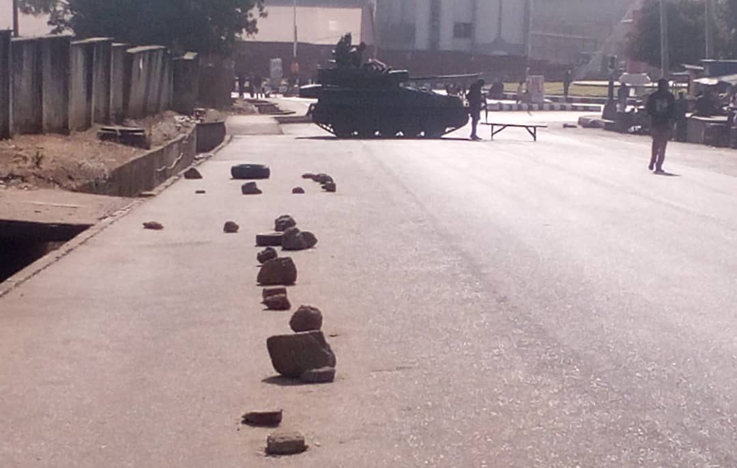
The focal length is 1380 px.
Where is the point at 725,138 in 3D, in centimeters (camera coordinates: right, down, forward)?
(988, -264, 3803)

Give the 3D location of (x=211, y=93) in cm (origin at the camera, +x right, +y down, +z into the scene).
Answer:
(-597, -533, 5241)

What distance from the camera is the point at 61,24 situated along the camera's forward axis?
194ft

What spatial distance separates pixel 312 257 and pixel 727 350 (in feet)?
16.2

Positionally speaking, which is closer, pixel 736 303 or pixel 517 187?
pixel 736 303

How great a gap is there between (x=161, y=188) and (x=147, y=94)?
13.6 metres

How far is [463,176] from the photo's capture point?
74.0 feet

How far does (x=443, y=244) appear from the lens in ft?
43.7

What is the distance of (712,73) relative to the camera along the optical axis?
52.8 meters

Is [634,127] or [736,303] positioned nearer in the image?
[736,303]

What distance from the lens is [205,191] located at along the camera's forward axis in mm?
19531

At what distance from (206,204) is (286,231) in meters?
4.66

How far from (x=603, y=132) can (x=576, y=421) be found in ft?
133

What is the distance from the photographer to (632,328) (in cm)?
895

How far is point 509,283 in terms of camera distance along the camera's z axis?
35.4ft

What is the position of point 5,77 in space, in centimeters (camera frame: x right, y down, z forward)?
(-490, -211, 1856)

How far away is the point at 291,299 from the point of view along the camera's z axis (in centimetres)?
1010

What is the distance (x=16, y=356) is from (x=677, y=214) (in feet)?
34.4

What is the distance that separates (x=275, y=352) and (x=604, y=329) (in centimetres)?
247

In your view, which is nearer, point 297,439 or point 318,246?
point 297,439

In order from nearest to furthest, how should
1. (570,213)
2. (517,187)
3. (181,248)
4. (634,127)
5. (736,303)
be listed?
(736,303), (181,248), (570,213), (517,187), (634,127)

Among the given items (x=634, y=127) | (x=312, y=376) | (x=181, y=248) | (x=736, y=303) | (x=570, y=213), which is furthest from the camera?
(x=634, y=127)

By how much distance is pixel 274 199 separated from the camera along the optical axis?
18281 millimetres
